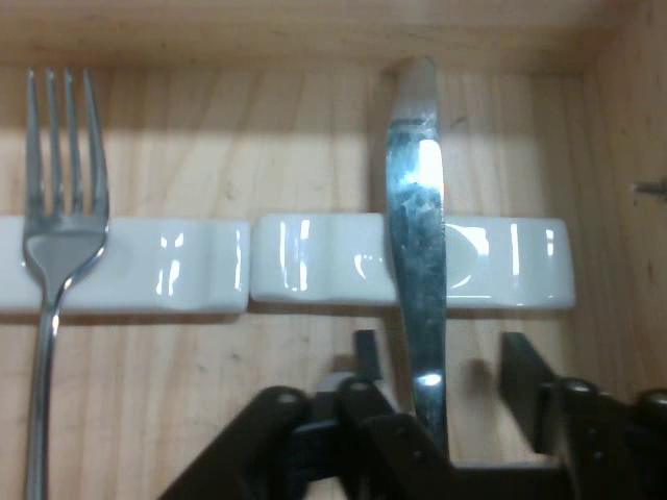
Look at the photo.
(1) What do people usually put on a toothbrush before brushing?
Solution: Toothpaste
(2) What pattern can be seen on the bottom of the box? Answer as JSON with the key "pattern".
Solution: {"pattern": "wood grain"}
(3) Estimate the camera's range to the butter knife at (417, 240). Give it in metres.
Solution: 0.22
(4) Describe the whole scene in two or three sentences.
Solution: A fork and a knife lie across shiny white rests inside a light wooden box. The fork is on the left and the knife is right of centre. Dark gripper parts show at the bottom of the view.
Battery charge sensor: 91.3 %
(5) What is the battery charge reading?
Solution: 91.3 %
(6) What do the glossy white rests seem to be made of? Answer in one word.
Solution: Ceramic
